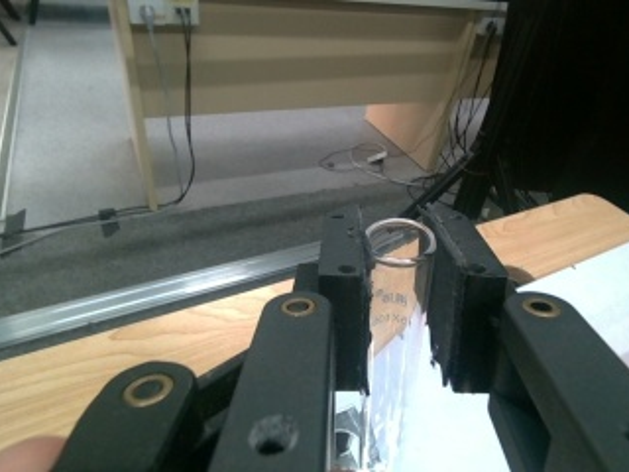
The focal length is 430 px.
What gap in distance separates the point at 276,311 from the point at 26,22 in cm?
381.1

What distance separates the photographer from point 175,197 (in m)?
1.594

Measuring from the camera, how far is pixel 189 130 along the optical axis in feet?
4.593

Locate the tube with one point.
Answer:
[396, 313]

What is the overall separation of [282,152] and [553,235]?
157.5cm

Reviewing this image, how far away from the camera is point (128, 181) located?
165.4 cm

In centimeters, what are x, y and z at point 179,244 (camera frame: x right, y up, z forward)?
(-42.7, -2.8, 140.4)

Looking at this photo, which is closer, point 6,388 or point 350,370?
point 350,370

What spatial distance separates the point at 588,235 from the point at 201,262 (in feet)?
3.629

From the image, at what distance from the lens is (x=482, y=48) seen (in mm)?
1595

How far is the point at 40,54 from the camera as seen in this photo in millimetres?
2607

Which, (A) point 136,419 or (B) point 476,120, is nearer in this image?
(A) point 136,419

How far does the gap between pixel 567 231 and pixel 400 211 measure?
1185mm

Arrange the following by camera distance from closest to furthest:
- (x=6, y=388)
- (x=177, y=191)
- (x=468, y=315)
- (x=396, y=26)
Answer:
(x=468, y=315), (x=6, y=388), (x=396, y=26), (x=177, y=191)

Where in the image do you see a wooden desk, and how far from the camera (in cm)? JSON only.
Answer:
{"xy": [307, 59], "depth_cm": 142.1}

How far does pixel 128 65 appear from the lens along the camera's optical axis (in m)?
1.228

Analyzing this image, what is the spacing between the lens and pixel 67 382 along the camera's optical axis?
28.6 cm

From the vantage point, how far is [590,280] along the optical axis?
0.378 metres

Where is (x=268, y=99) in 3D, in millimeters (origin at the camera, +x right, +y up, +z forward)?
(-153, 461, 1457)
